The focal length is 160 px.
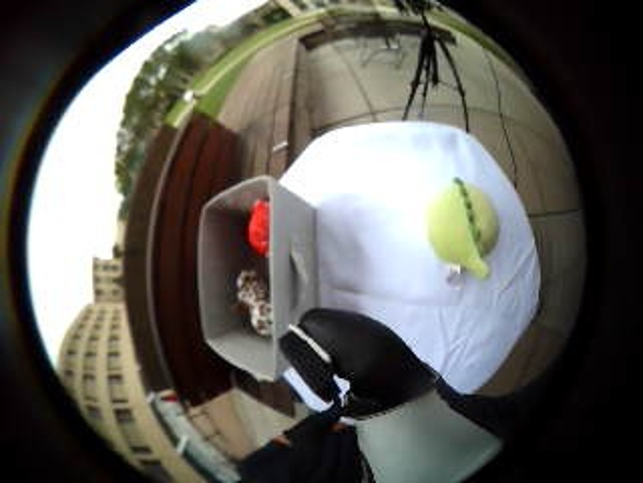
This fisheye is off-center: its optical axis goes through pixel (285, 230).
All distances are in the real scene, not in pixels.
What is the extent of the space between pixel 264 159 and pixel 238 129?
29.13 inches

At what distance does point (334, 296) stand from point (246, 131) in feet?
4.97

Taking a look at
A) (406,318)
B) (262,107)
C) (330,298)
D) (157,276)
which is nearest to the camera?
(406,318)

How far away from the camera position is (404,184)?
254 millimetres

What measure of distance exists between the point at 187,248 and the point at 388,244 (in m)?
1.08

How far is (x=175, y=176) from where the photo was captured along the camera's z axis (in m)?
0.89

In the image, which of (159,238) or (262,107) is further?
(262,107)

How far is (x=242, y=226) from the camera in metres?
0.46

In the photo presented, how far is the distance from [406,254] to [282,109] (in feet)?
4.42

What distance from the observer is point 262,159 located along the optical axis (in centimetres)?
103.0

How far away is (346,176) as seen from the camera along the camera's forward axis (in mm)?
330

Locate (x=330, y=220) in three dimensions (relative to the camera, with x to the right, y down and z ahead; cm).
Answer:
(9.9, -2.4, 33.7)

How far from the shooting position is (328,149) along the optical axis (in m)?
0.37

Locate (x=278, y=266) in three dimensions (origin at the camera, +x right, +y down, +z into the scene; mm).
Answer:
(-11, 54, 232)

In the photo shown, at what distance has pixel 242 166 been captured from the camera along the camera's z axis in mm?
1151

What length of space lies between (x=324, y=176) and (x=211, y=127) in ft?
4.25

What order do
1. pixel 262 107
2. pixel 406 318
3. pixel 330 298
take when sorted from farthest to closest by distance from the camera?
pixel 262 107 → pixel 330 298 → pixel 406 318

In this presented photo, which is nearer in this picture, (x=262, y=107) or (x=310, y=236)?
(x=310, y=236)

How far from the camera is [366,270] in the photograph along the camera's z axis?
11.03 inches

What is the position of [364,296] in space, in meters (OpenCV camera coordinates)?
(0.157, 0.131, 0.274)

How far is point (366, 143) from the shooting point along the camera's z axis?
1.022ft

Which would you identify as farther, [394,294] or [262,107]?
[262,107]

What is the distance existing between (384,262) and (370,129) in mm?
313
